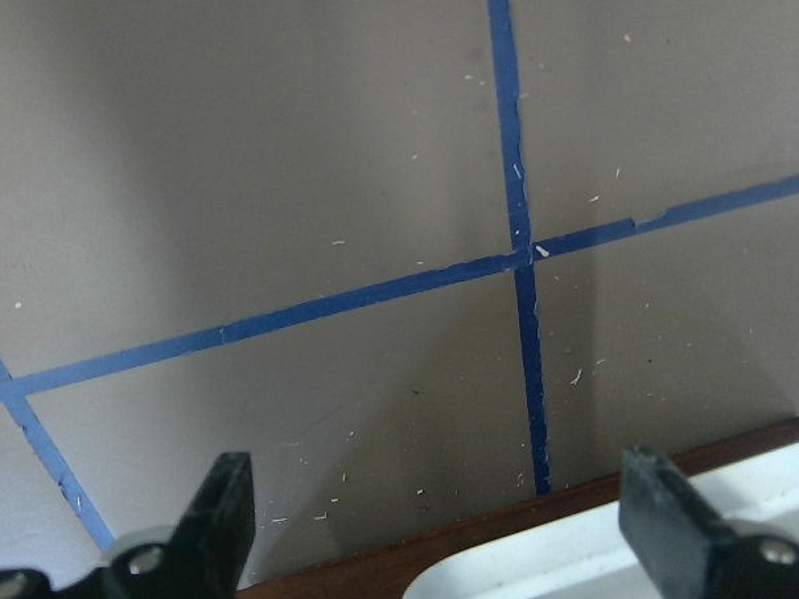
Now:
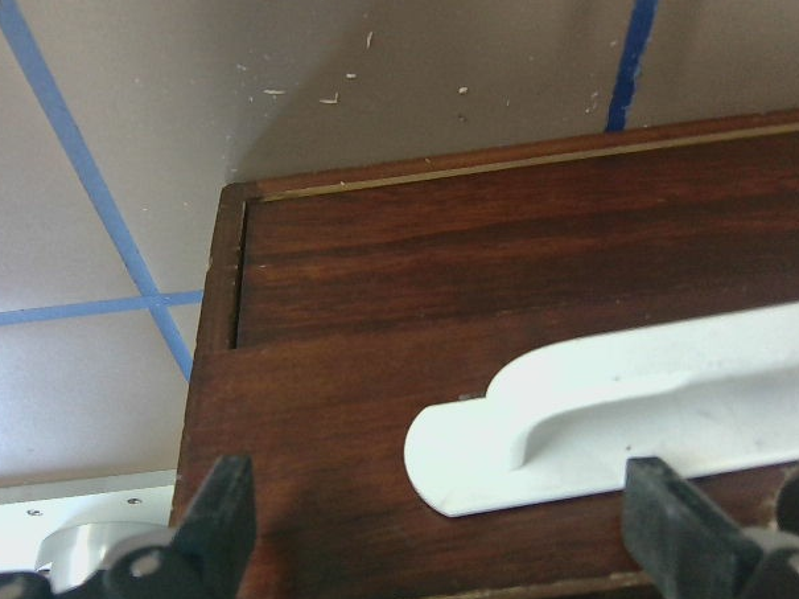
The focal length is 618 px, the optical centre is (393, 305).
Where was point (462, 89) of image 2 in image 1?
[419, 491]
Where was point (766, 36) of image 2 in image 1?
[634, 419]
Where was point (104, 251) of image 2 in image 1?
out of view
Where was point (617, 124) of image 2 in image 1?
[544, 489]
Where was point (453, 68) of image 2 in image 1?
[409, 481]
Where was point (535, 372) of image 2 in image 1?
out of view
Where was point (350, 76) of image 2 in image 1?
[334, 500]
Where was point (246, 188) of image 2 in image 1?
[263, 588]
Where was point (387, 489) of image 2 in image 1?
out of view
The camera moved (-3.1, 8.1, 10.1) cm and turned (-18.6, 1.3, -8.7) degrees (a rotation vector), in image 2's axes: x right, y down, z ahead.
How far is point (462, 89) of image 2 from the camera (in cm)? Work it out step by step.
Match in image 1: (419, 491)
Lens distortion: small
Corrected for the turn = (419, 491) rotated by (18.6, -1.3, 8.7) degrees = (392, 286)
Shift in y = 286 - 89 = 197 px
Pixels from centre = 286 - 305 = -19 px
Depth = (focal length × move down - pixels from centre × move ahead) / shift = (618 × 8.1 - (-19) × 10.1) / 197 = (5005.8 - (-191.9)) / 197 = 5197.7 / 197 = 26.4 cm
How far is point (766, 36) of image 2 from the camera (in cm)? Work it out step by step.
Match in image 1: (634, 419)
Lens distortion: small
Corrected for the turn = (634, 419) rotated by (18.6, -1.3, 8.7) degrees = (610, 251)
Shift in y = 251 - 36 = 215 px
Pixels from centre = 251 - 305 = -54 px
Depth = (focal length × move down - pixels from centre × move ahead) / shift = (618 × 8.1 - (-54) × 10.1) / 215 = (5005.8 - (-545.4)) / 215 = 5551.2 / 215 = 25.8 cm
